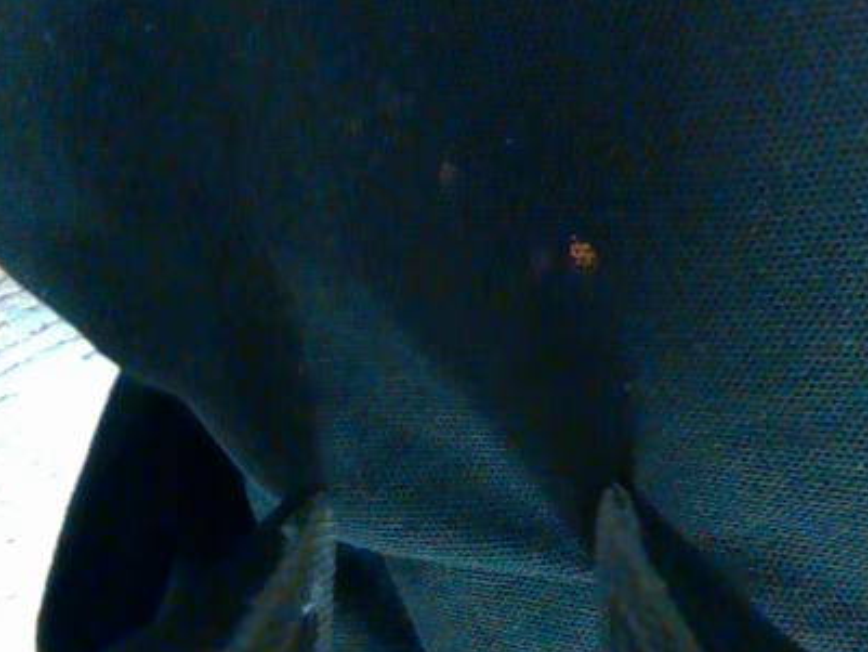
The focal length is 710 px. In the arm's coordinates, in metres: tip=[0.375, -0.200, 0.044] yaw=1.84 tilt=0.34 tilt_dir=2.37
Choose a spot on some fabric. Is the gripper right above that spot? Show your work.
Fabric: at (555, 196)
Where the gripper would land: (463, 538)
Error right in the image ≈ 0.012 m
Error up in the image ≈ 0.047 m
Image right, in the arm's axes = (cos(yaw), sin(yaw)) = (cos(1.84), sin(1.84)) = (-0.266, 0.964)
Image up, in the arm's axes = (-sin(yaw), cos(yaw)) = (-0.964, -0.266)
Move = error right × image right + error up × image up = 0.012 × (-0.266, 0.964) + 0.047 × (-0.964, -0.266) = (-0.049, -0.001) m
Target = tip + move = (0.375, -0.200) + (-0.049, -0.001) = (0.326, -0.201) m
Distance to move = √((-0.049)² + (-0.001)²) = 0.049 m
Lined up (within 0.02 m)? 0.049 ≥ 0.02, so no
